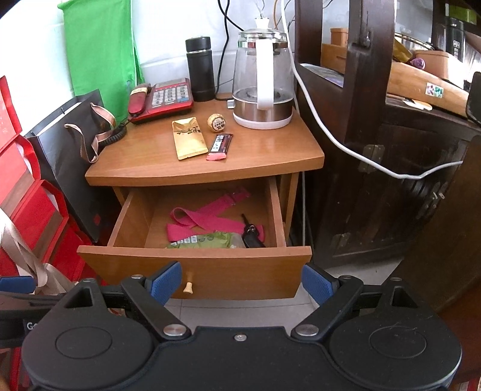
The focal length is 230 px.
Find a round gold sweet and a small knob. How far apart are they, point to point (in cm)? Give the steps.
Round gold sweet: at (217, 123), depth ≈ 41.9 cm
Small knob: at (189, 287), depth ≈ 33.5 cm
Difference across the image ≈ 29.6 cm
Depth difference = 41.9 - 33.5 = 8.4 cm
Total distance = √(difference across the image² + depth difference²) = √(29.6² + 8.4²) = 30.8 cm
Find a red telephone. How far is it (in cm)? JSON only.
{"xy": [162, 99], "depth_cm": 51.6}
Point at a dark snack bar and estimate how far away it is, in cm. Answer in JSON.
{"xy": [220, 147], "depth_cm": 38.2}
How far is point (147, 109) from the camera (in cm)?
49.1
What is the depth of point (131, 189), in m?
0.446
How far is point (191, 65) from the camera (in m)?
0.517
